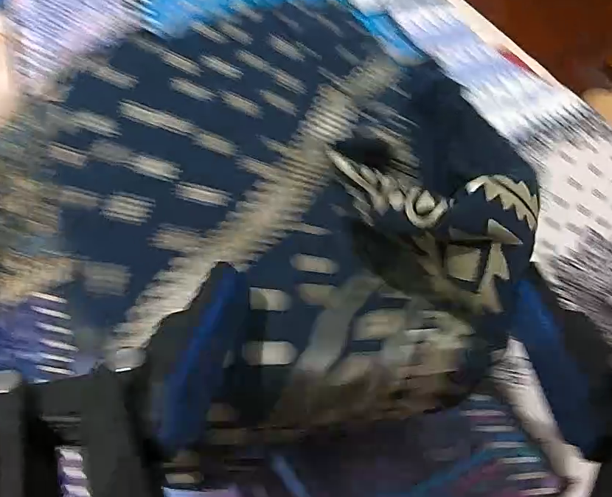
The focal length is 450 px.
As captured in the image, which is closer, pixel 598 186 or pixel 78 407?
pixel 78 407

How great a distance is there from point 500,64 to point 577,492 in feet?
1.25

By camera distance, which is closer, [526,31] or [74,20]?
[74,20]

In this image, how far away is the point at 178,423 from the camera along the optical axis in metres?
0.07

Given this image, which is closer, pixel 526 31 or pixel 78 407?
pixel 78 407

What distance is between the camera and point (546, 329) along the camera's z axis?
3.57 inches

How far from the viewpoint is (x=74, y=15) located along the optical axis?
390 millimetres

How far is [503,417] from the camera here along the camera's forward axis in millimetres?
192

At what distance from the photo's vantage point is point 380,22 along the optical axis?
41.1 cm

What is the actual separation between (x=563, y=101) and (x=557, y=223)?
151 mm

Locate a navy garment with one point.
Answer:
(228, 150)

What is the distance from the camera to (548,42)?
3.538 feet

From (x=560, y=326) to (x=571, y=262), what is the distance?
187mm

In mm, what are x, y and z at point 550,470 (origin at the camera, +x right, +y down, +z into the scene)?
(107, 112, 173)

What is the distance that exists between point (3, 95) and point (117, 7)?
157 millimetres

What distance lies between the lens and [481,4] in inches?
45.53

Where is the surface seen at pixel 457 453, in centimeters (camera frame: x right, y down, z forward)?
(6.3, 9.6, 18.3)

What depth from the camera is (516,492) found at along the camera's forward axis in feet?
0.55
